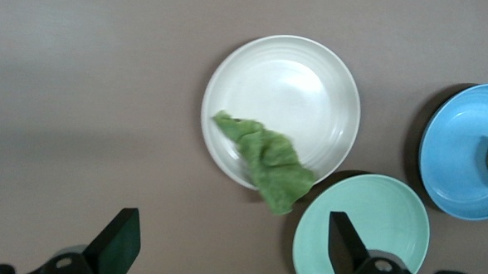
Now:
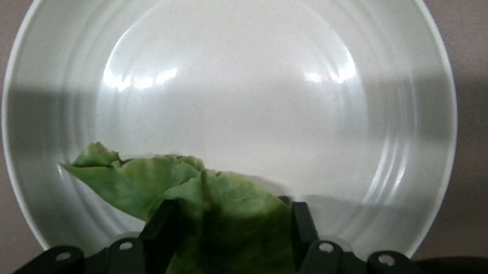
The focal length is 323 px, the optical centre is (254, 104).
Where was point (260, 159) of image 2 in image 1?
[289, 126]
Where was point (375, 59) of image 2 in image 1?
[335, 92]
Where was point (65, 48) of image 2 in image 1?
[224, 78]
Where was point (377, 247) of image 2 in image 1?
[329, 160]
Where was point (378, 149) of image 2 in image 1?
[333, 125]
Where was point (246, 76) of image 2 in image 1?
[288, 94]
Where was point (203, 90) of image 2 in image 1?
[271, 98]
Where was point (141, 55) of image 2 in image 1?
[249, 82]
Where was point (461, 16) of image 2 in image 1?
[366, 78]
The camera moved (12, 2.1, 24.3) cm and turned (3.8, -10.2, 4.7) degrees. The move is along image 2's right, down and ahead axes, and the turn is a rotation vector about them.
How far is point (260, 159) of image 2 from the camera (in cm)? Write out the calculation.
In image 1: (289, 126)
Lens distortion: small
Corrected for the turn = (289, 126) rotated by (-3.8, 10.2, -4.7) degrees = (352, 143)
Shift in x = 352 - 260 = 92 px
Pixels from centre = 352 - 254 = 98 px
Depth = (focal length * move right - pixels from centre * move ahead) / shift = (323 * 12 - 98 * 24.3) / 92 = (3876 - 2381.4) / 92 = 1494.6 / 92 = 16.2 cm
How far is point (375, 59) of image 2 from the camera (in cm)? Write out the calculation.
In image 1: (335, 92)
Lens distortion: small
Corrected for the turn = (335, 92) rotated by (-3.8, 10.2, -4.7) degrees = (399, 104)
Shift in y = 104 - 59 = 45 px
Pixels from centre = 104 - 104 = 0 px
Depth = (focal length * move down - pixels from centre * move ahead) / shift = (323 * 2.1 - 0 * 24.3) / 45 = (678.3 - 0) / 45 = 678.3 / 45 = 15.1 cm
